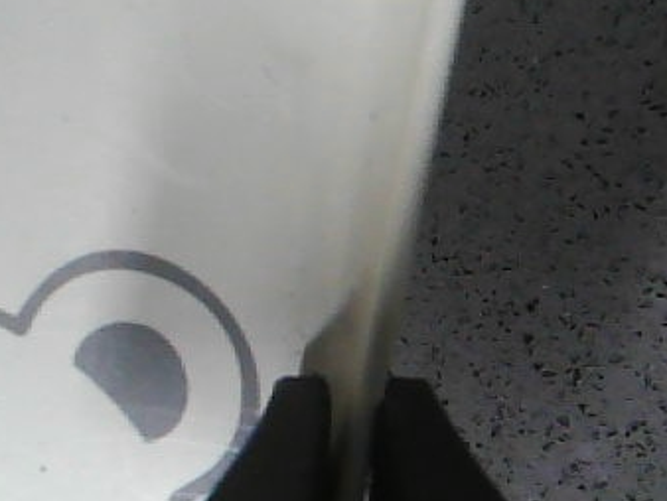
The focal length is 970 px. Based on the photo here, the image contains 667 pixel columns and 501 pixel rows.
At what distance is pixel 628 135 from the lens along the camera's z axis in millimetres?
242

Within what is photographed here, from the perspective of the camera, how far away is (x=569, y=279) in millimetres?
246

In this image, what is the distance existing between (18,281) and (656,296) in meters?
0.160

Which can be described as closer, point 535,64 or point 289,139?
point 289,139

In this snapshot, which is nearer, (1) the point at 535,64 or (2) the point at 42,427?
(2) the point at 42,427

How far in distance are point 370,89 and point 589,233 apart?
13.4cm

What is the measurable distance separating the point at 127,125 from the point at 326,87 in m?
0.029

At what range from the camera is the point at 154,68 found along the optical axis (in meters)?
0.133

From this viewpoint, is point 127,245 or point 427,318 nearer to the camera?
point 127,245

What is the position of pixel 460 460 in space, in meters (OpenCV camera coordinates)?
(0.012, 0.020, 0.096)

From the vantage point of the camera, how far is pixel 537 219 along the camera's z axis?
0.812ft

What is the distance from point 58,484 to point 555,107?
15.7cm

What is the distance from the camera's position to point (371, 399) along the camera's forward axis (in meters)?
0.112

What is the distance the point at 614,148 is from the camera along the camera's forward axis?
0.243 metres

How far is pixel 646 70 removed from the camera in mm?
241

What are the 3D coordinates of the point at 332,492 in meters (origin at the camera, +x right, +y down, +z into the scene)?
(0.000, 0.026, 0.107)

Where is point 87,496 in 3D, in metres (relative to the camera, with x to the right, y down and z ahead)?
(-0.035, 0.035, 0.142)

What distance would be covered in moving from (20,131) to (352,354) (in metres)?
0.058

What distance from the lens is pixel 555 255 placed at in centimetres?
24.6

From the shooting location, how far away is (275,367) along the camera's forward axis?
0.440ft
